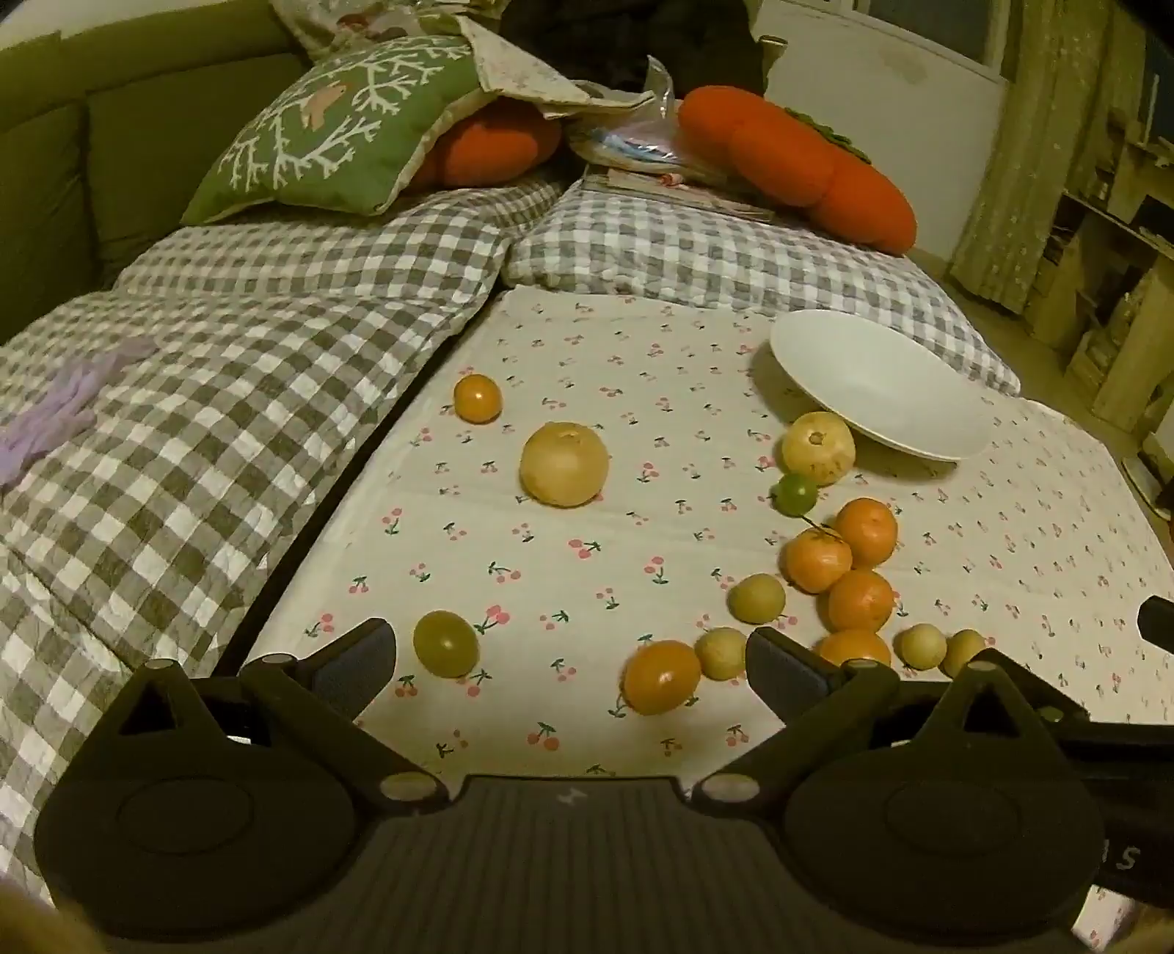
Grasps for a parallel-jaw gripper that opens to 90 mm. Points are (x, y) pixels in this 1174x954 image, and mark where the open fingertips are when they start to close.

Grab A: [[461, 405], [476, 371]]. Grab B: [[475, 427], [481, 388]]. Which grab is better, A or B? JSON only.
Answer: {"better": "B", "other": "finger_hits_object"}

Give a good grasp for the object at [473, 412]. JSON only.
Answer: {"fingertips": [[431, 404], [528, 407]]}

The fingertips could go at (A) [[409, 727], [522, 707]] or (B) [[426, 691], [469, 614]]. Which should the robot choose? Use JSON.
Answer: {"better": "B", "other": "misses"}

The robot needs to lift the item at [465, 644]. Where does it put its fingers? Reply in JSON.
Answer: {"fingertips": [[396, 663], [499, 639]]}

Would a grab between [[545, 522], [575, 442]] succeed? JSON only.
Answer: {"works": true}

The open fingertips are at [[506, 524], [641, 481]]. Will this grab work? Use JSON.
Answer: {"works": false, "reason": "slips"}

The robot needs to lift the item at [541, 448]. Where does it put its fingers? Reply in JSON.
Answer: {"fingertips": [[510, 504], [620, 468]]}

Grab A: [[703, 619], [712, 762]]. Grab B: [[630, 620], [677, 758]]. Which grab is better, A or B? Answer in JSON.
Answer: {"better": "B", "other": "slips"}

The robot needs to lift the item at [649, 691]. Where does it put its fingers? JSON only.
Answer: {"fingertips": [[606, 661], [711, 707]]}

